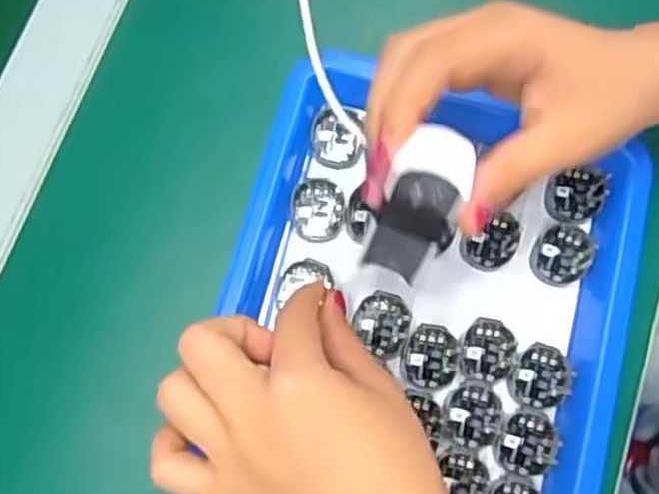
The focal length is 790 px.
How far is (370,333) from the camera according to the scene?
1.162 feet

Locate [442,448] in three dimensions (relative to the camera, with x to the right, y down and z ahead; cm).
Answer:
(4.9, 8.8, 34.3)

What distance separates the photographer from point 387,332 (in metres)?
0.354

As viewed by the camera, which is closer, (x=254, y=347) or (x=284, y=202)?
(x=254, y=347)

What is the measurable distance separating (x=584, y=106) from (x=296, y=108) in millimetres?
147

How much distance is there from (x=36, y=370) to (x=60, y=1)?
18.0 centimetres

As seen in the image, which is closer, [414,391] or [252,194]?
[414,391]

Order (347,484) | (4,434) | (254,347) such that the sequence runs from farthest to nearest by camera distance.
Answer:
(4,434)
(254,347)
(347,484)

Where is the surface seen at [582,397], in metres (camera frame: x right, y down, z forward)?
(0.116, 0.069, 0.359)

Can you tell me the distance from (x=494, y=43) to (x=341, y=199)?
12.0 centimetres

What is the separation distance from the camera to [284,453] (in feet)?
0.903

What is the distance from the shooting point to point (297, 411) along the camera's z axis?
10.80 inches

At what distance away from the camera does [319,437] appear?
0.273m

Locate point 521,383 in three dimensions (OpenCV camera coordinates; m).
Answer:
(0.086, 0.061, 0.351)

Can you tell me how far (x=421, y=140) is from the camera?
0.892 feet

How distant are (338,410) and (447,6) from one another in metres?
0.230

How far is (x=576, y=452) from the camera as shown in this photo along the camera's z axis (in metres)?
0.348

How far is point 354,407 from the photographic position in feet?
0.917

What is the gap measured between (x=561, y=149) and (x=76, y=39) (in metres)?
0.240

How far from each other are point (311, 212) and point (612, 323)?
0.152 meters

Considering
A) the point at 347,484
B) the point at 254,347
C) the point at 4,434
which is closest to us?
the point at 347,484

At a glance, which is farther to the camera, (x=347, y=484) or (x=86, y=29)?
(x=86, y=29)

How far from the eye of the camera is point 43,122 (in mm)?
376
